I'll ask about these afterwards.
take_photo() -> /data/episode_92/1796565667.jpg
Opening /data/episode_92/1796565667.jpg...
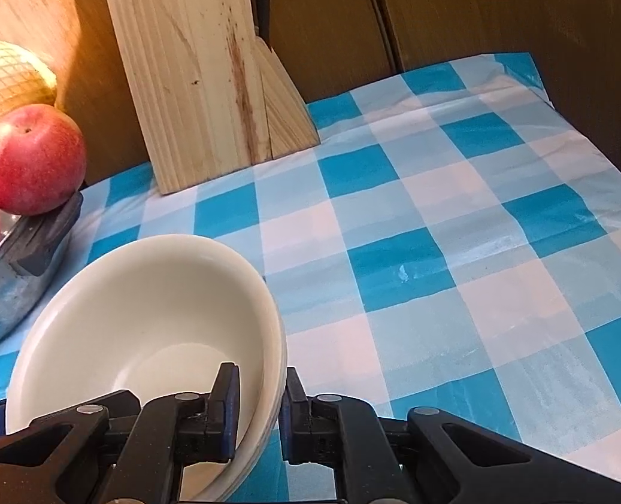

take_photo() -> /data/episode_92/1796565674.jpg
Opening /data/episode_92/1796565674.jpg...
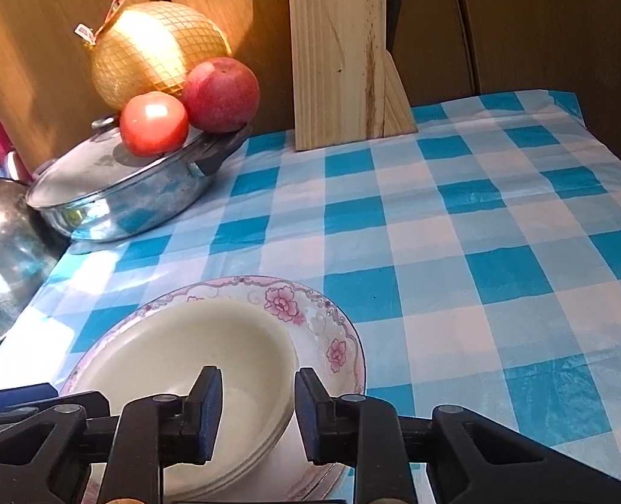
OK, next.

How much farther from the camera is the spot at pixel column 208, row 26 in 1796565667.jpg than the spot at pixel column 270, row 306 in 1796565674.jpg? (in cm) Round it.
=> 4 cm
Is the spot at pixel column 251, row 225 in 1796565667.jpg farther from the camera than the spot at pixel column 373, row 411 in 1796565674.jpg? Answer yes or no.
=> Yes
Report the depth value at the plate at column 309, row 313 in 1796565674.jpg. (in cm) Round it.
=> 26 cm
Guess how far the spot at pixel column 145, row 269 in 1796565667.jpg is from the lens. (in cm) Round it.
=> 16 cm
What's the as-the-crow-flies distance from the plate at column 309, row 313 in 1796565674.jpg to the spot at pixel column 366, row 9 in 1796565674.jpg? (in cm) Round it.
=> 37 cm
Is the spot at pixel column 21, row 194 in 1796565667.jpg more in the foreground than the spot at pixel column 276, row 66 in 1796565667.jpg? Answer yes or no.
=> Yes
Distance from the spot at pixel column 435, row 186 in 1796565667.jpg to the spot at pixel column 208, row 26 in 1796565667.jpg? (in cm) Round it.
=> 21 cm
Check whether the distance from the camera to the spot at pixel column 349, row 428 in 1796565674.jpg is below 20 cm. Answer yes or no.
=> Yes
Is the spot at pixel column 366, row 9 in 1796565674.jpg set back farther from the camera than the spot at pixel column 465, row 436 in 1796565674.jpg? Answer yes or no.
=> Yes
